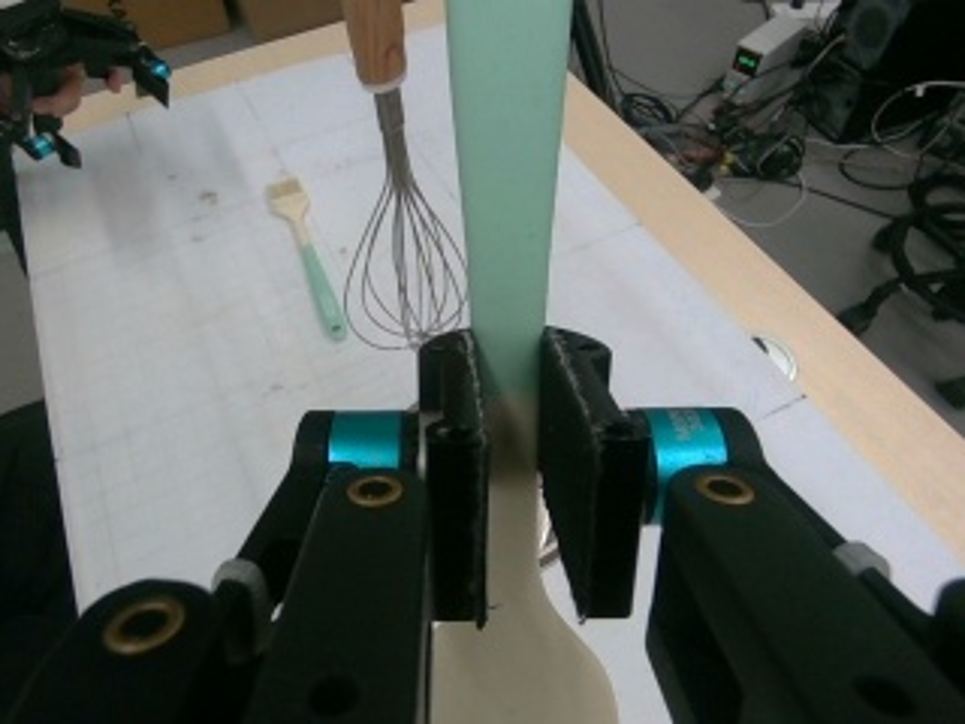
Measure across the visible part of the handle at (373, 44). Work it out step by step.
Real span ≈ 1.7 cm
Edges: (354, 48), (401, 39)
Span in the image = √((401 - 354)² + (48 - 39)²) = 48 px
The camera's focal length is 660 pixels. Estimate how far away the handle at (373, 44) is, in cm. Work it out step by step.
Distance from the camera = focal length · real span / span in the image = 660 · 1.7 / 48 = 23.4 cm
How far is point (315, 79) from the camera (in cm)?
72.5
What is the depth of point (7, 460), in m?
0.608
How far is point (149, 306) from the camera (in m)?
0.546
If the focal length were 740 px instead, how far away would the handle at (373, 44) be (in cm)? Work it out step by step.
Distance from the camera = focal length · real span / span in the image = 740 · 1.7 / 48 = 26.2 cm
